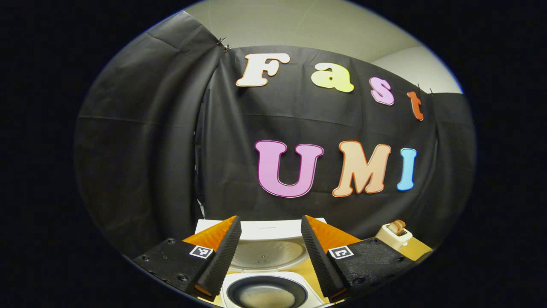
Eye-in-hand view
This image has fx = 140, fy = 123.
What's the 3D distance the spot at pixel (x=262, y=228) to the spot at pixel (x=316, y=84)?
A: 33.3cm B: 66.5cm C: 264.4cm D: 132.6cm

B

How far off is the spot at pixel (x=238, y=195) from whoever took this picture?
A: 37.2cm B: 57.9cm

B

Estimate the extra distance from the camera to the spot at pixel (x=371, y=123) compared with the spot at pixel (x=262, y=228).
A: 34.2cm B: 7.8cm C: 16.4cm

A

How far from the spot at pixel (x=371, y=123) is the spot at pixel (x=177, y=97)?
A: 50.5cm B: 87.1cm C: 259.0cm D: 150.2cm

B

